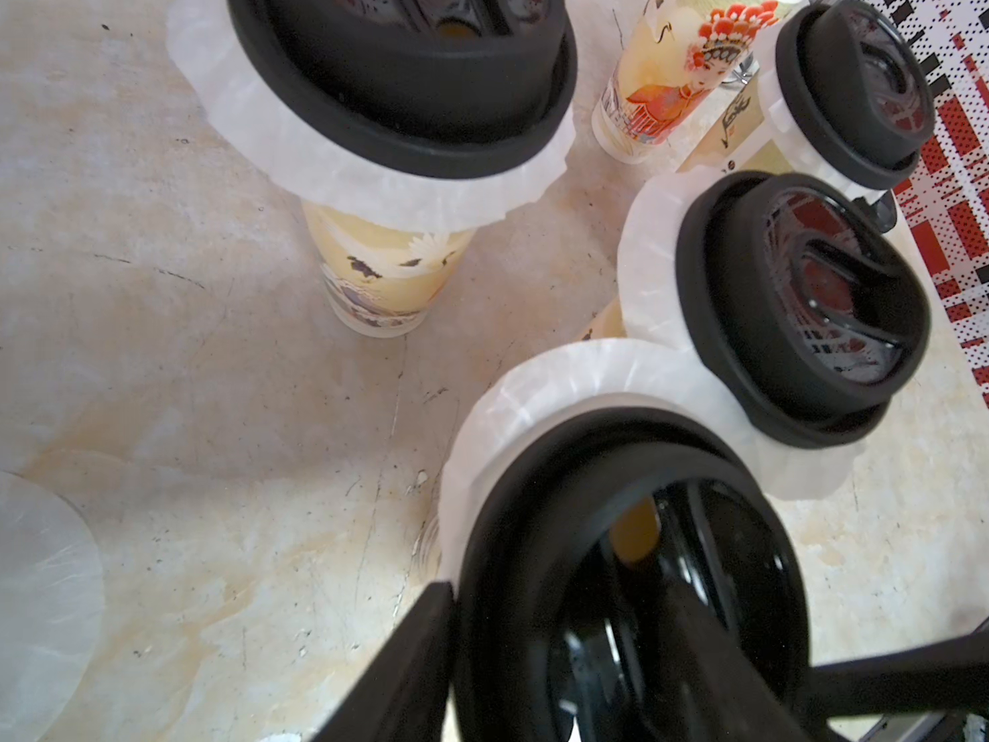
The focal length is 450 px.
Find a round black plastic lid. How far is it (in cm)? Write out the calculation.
Location: (853, 82)
Opposite edges: (807, 7), (905, 177)
Span in pixels = √((905 - 807)² + (177 - 7)²) = 196 px
Physical span ≈ 8.7 cm
Depth = focal length × physical span / span in pixels = 450 × 8.7 / 196 = 20.0 cm
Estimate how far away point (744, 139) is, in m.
0.226
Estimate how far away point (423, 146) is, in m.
0.104
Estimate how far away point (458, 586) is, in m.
0.089
